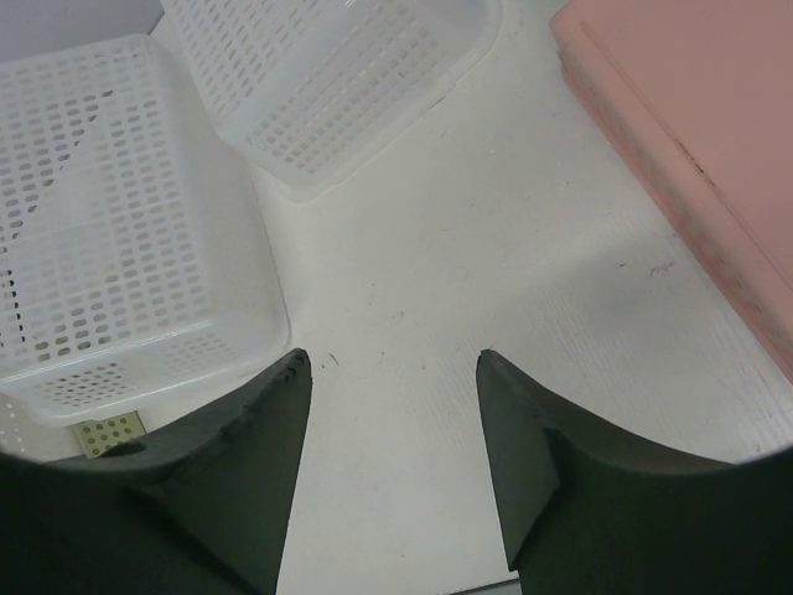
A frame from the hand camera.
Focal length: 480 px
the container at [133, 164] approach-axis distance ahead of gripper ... 29.9 centimetres
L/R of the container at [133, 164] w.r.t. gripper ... left
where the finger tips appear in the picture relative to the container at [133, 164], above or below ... below
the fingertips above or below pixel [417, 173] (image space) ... below
